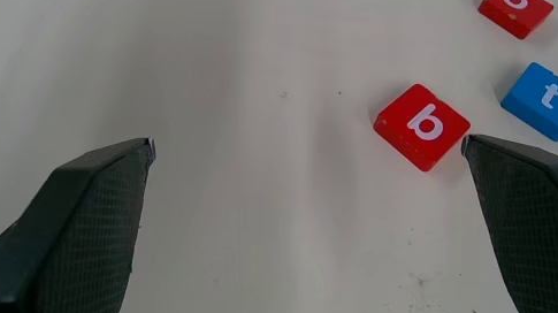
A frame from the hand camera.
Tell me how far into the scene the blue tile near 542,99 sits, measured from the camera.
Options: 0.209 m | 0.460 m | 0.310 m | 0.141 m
0.209 m
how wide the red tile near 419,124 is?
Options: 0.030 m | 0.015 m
0.030 m
